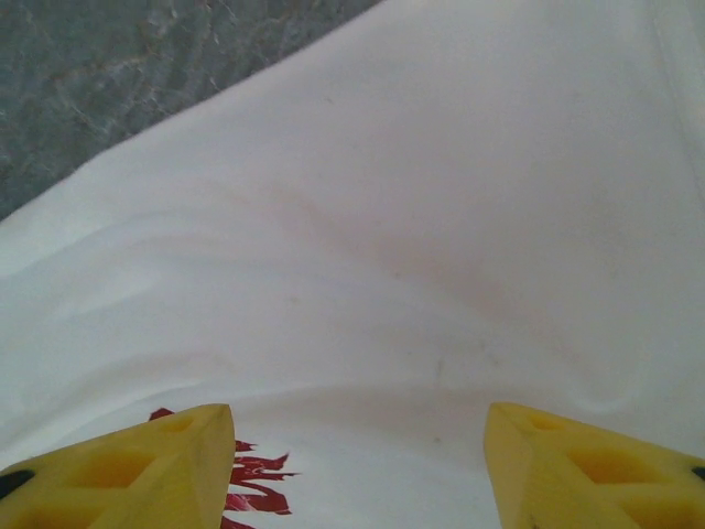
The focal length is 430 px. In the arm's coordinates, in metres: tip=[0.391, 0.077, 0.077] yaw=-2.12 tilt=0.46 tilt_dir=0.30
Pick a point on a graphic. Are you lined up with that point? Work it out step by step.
Graphic: pixel (251, 485)
Where the gripper would land: (416, 340)
Error right in the image: about -0.069 m
Error up in the image: about -0.070 m
Image right, in the arm's axes = (cos(yaw), sin(yaw)) = (cos(-2.12), sin(-2.12)) = (-0.522, -0.853)
Image up, in the arm's axes = (-sin(yaw), cos(yaw)) = (0.853, -0.522)
Move = error right * image right + error up * image up = -0.069 * (-0.522, -0.853) + (-0.070) * (0.853, -0.522) = (-0.024, 0.095) m
New position = tip + move = (0.391, 0.077) + (-0.024, 0.095) = (0.367, 0.172) m
Length of the move = sqrt((-0.024)^2 + 0.095^2) = 0.098 m
Lined up (within 0.02 m)? 0.098 >= 0.02, so no
